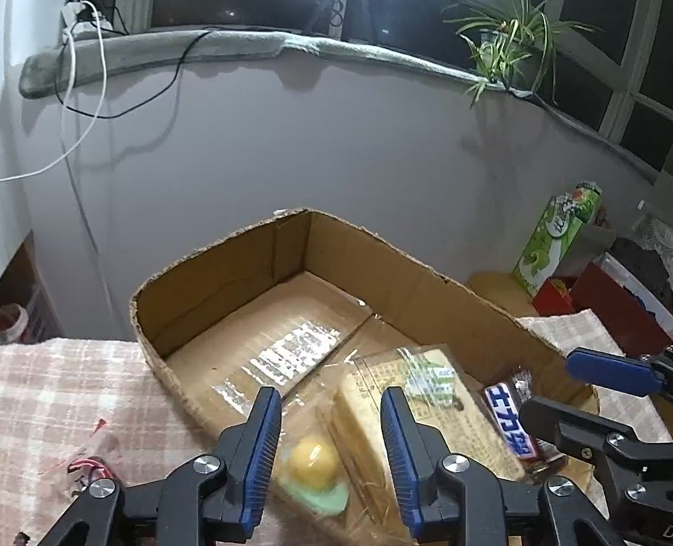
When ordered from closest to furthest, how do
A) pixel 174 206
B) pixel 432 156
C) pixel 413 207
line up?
pixel 174 206 → pixel 432 156 → pixel 413 207

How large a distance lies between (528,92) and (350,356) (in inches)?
24.16

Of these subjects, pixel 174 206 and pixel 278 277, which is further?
pixel 174 206

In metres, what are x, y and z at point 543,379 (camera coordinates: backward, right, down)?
(-0.208, 0.144, 0.071)

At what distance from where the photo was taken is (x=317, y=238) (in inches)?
11.20

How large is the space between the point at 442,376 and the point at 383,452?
0.064 m

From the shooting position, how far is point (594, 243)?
685 mm

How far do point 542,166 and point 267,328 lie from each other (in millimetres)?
701

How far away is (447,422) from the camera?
0.557 feet

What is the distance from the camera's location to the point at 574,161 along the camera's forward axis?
2.182ft

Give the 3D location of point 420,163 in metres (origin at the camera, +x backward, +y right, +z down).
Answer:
(-0.605, 0.149, -0.198)

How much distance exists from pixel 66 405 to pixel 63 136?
1.541 ft

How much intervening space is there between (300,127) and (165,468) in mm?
494

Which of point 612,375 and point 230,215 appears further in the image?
point 230,215

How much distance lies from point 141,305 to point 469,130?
0.601 meters

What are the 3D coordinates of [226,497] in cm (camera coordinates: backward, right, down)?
(-6.6, -2.5, 5.0)

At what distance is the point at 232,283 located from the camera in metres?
0.243

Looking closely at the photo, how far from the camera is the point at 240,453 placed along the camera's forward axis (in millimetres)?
80

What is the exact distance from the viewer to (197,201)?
55.3cm

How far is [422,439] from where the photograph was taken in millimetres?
83

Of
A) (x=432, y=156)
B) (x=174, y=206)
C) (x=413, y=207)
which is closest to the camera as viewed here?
(x=174, y=206)

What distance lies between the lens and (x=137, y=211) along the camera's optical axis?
53.2cm
